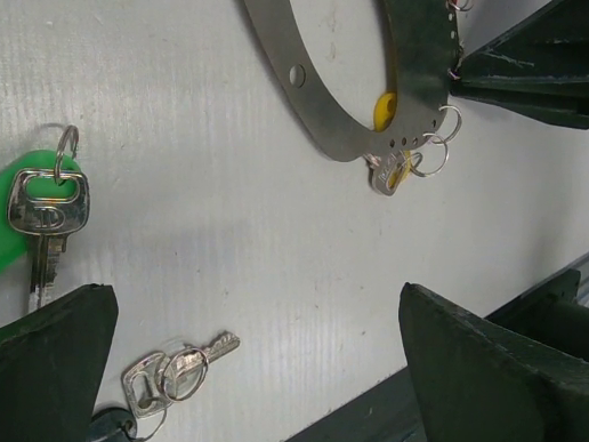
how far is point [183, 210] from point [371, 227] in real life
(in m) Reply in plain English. I'd say 0.122m.
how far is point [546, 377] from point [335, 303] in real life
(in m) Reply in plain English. I'd say 0.184m.
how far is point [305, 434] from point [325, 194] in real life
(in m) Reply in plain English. I'd say 0.131m.
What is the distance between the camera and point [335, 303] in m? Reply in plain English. Close to 0.262m.
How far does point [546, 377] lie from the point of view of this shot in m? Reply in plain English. 0.080m.
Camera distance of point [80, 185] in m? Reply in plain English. Maybe 0.149m.
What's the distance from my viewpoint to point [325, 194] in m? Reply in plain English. 0.241m from the camera.
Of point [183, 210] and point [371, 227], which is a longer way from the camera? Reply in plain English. Point [371, 227] is the more distant one.
